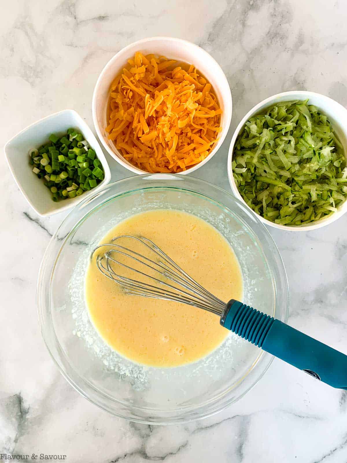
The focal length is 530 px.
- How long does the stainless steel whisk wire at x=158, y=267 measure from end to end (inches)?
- 5.3 inches.
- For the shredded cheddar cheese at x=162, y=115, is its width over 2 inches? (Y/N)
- Y.
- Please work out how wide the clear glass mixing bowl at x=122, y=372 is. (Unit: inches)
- 9.4 inches.
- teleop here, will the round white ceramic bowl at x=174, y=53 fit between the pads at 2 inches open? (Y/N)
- N.
